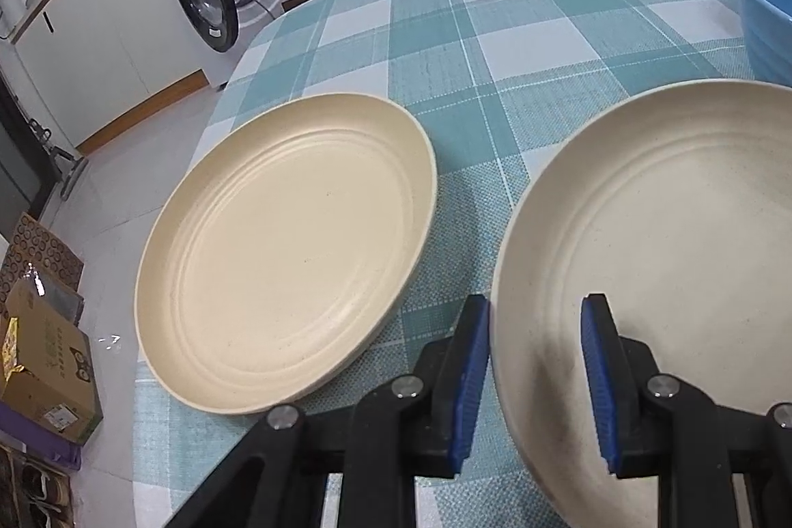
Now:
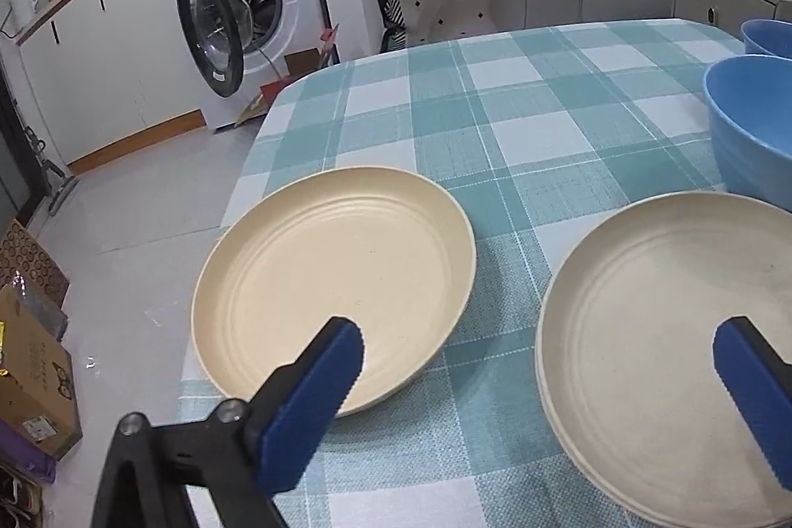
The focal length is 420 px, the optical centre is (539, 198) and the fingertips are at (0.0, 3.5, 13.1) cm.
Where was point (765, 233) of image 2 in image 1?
out of view
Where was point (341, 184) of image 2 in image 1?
[300, 118]
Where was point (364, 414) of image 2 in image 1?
[309, 401]
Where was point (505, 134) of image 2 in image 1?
[494, 46]
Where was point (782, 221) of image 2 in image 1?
out of view
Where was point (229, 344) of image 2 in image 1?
[177, 316]
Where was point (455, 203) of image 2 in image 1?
[418, 127]
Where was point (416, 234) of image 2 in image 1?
[378, 168]
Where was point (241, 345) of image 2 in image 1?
[187, 316]
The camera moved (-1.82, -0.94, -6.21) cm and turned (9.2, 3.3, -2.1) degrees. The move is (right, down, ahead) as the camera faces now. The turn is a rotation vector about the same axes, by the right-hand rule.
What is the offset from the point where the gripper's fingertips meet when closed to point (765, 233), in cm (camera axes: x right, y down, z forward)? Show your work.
Same point in image 1: out of view, so can't triangulate
Depth ≈ 24.3 cm
Right of the camera ≈ 14.7 cm
Down from the camera ≈ 2.3 cm
From the fingertips = (right, down, depth) - fingertips = (14.7, 2.3, 24.3) - (0.0, 3.5, 13.1) = (14.7, -1.2, 11.2) cm
Between the fingers? no
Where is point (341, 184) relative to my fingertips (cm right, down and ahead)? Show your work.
Same point in image 1: (300, 118)
Lens distortion: too large to triangulate
Depth ≈ 29.7 cm
Right of the camera ≈ -15.2 cm
Down from the camera ≈ -1.1 cm
From the fingertips = (right, down, depth) - fingertips = (-15.2, -1.1, 29.7) - (0.0, 3.5, 13.1) = (-15.2, -4.6, 16.6) cm
Between the fingers? no
